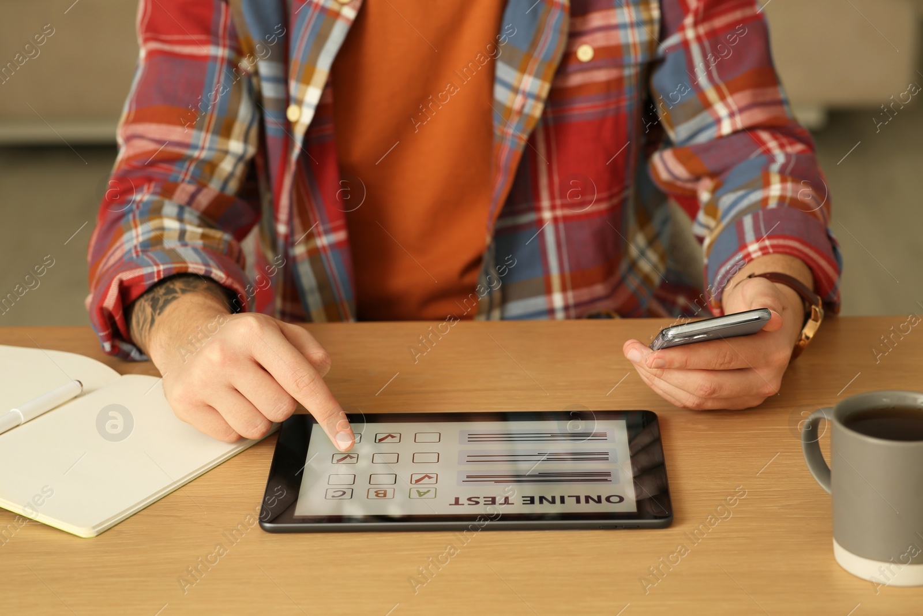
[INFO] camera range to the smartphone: 78.0 cm
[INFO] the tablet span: 24.4 cm
